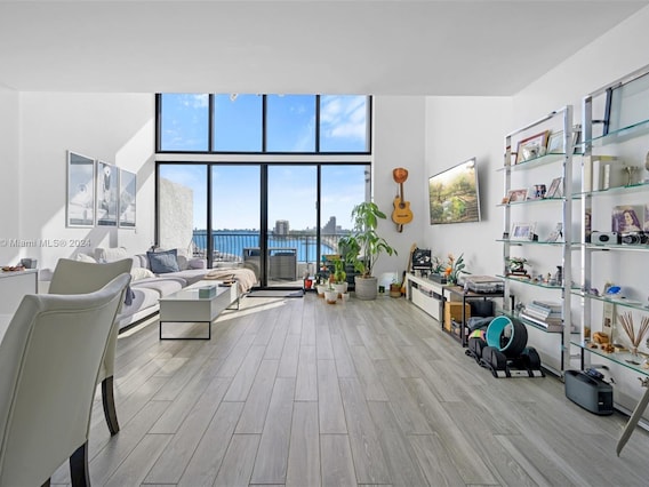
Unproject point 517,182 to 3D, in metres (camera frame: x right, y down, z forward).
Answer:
(1.90, -0.61, 3.66)

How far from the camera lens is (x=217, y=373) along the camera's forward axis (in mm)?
2802

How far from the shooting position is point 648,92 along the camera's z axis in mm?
2181

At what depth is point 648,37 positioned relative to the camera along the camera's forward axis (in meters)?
2.22

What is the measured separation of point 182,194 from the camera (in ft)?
22.3

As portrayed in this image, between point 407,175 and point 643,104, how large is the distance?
174 inches

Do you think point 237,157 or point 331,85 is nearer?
point 331,85

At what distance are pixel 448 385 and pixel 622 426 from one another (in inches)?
37.3

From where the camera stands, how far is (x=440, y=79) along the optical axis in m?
3.28

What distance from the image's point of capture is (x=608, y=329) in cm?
246

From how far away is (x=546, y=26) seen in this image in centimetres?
244

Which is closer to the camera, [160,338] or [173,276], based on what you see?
[160,338]

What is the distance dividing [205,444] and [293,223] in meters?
5.24

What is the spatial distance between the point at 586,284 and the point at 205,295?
3309 millimetres

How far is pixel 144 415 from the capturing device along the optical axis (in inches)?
83.4

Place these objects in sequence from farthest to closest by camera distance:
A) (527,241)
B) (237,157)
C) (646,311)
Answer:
(237,157)
(527,241)
(646,311)

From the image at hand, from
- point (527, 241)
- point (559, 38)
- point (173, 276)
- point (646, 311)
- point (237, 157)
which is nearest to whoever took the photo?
point (646, 311)

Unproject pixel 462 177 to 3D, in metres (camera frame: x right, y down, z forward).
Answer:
(1.73, -0.83, 4.65)

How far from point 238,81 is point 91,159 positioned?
288cm

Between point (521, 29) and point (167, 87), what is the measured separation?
297 centimetres

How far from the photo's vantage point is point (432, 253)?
6.04 metres

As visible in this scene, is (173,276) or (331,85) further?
(173,276)

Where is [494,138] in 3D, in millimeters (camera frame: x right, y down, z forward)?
(1866, -1155, 4072)
